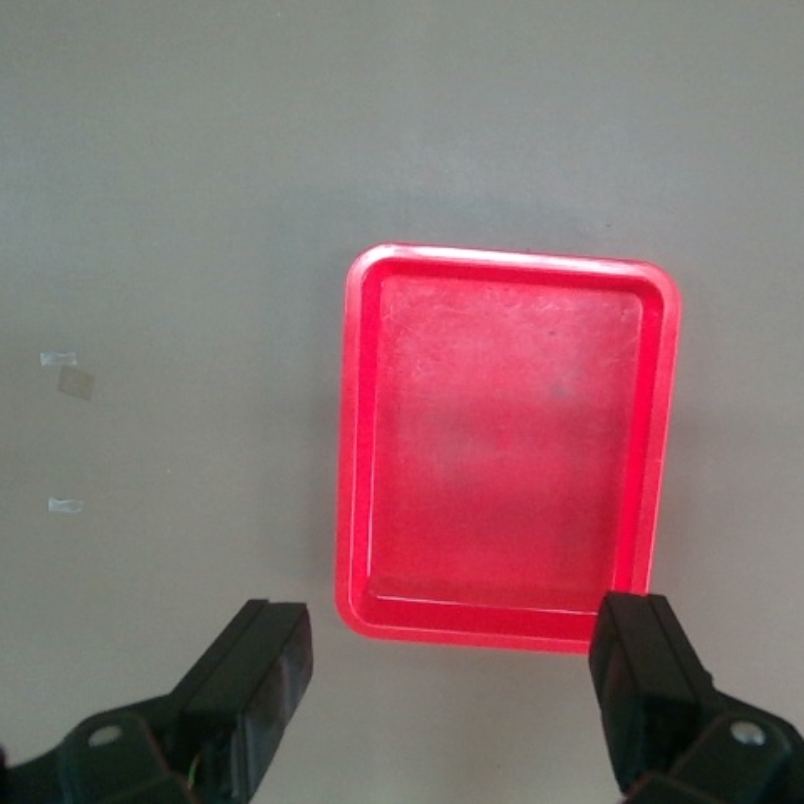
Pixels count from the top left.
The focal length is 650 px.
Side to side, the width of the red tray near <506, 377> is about 26.2 cm.
